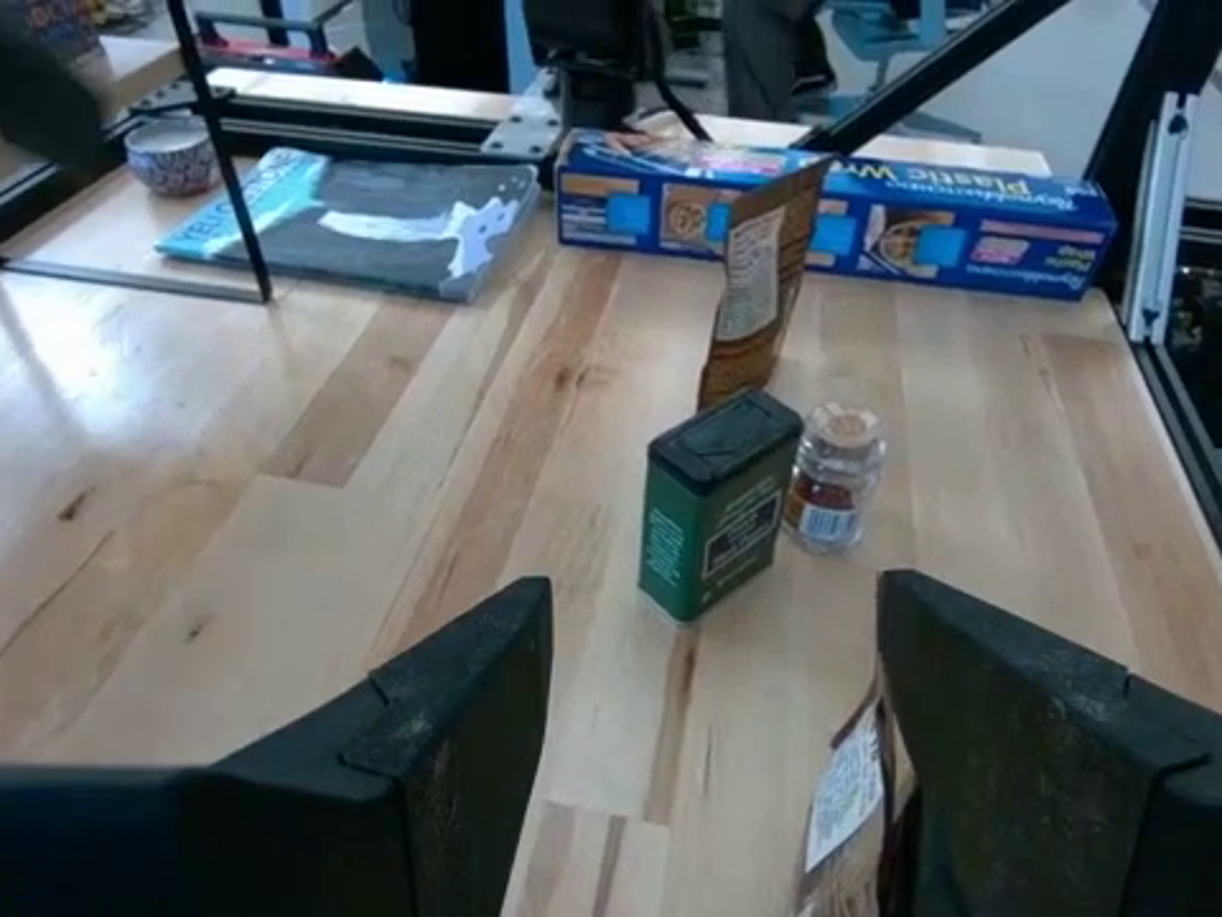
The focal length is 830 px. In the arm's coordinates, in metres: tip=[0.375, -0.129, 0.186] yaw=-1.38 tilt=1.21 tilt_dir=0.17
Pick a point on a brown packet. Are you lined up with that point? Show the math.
Brown packet: pixel (759, 248)
Where the gripper would land if lowered straight down: below the image
Gap right in the image ≈ 0.055 m
Gap up in the image ≈ 0.289 m
Image right, in the arm's axes = (cos(yaw), sin(yaw)) = (cos(-1.38), sin(-1.38)) = (0.190, -0.982)
Image up, in the arm's axes = (-sin(yaw), cos(yaw)) = (0.982, 0.190)
Move = gap right · image right + gap up · image up = 0.055 · (0.190, -0.982) + 0.289 · (0.982, 0.190) = (0.294, 0.001) m
Target = tip + move = (0.375, -0.129) + (0.294, 0.001) = (0.669, -0.128) m
Distance to move = √(0.294² + 0.001²) = 0.294 m
Lined up (within 0.02 m)? 0.294 ≥ 0.02, so no
